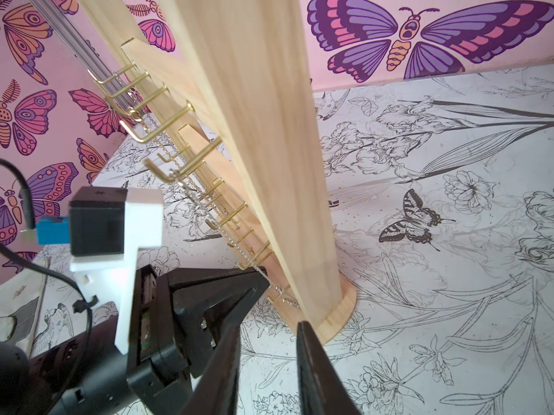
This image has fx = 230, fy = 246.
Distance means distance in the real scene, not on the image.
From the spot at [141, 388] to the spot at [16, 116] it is 73.6 centimeters.
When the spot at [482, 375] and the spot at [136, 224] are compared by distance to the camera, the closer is the spot at [136, 224].
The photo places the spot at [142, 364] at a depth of 14.0 centimeters.
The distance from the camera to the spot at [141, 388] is 13.9 centimeters.
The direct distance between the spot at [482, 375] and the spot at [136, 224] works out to 32.3 centimeters.
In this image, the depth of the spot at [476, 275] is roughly 27.2 centimeters.
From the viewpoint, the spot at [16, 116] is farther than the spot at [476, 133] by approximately 16.5 centimeters.
